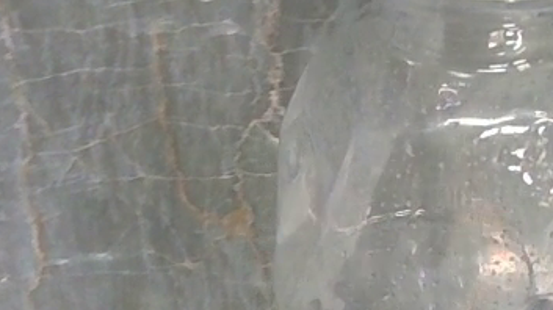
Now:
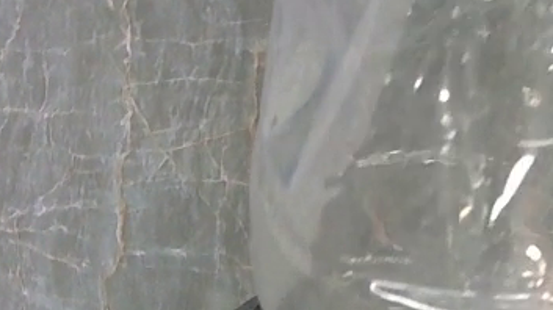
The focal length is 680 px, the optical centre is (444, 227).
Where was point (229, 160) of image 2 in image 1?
[143, 154]
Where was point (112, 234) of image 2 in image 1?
[28, 245]
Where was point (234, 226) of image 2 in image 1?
[159, 223]
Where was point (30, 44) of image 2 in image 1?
out of view
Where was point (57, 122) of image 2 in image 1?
out of view
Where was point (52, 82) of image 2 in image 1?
out of view
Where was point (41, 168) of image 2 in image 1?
out of view
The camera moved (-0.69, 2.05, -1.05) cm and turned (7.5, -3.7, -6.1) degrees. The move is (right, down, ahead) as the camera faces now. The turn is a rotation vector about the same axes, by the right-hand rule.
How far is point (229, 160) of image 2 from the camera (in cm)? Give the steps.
Match in image 1: (143, 154)
Lens distortion: small
Corrected for the turn = (143, 154) rotated by (-7.5, 3.7, 6.1) degrees = (201, 216)
Shift in y = 216 - 160 = 56 px
Pixels from centre = 216 - 227 = -11 px
Depth = (focal length × move down - pixels from centre × move ahead) / shift = (680 × 2.05 - (-11) × (-1.05)) / 56 = (1394 - 11.55) / 56 = 1382.45 / 56 = 24.7 cm
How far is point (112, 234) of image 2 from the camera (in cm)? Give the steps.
Match in image 1: (28, 245)
Lens distortion: small
Corrected for the turn = (28, 245) rotated by (-7.5, 3.7, 6.1) degrees = (79, 291)
Shift in y = 291 - 234 = 57 px
Pixels from centre = 291 - 227 = 64 px
Depth = (focal length × move down - pixels from centre × move ahead) / shift = (680 × 2.05 - 64 × (-1.05)) / 57 = (1394 - (-67.2)) / 57 = 1461.2 / 57 = 25.6 cm
